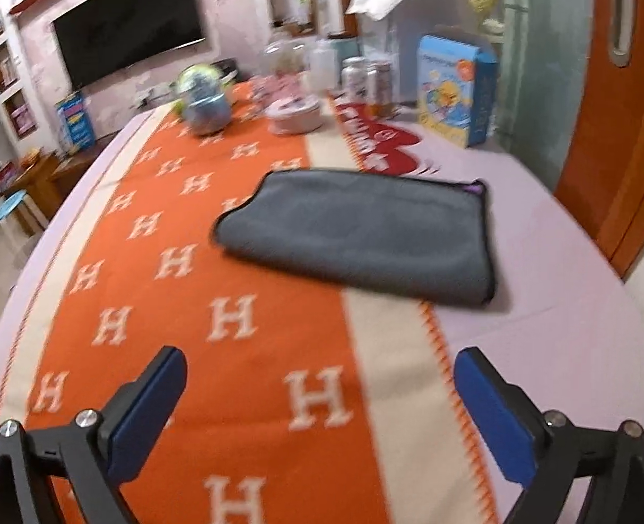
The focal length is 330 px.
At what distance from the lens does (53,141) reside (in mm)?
1815

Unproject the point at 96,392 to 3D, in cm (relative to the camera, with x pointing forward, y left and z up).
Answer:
(24.5, 22.3, -13.1)

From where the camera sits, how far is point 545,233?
0.330 metres

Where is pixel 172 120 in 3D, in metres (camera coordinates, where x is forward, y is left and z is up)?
(0.740, 0.398, 0.375)

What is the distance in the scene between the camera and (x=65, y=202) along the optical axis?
0.533 m

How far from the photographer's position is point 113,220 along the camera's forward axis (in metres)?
0.446

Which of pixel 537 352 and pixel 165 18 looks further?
pixel 165 18

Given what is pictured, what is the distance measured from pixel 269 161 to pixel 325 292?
0.930ft

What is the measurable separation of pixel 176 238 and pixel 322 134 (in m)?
0.316

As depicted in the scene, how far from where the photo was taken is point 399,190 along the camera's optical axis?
15.51 inches

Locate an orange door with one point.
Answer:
(636, 75)

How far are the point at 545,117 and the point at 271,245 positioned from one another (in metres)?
0.599

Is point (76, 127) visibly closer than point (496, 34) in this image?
No

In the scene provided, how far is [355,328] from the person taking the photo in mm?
278

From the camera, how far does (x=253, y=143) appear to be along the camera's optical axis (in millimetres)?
554

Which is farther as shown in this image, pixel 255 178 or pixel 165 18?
pixel 165 18

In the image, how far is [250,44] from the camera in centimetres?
177.4

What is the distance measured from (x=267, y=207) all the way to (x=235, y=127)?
341mm
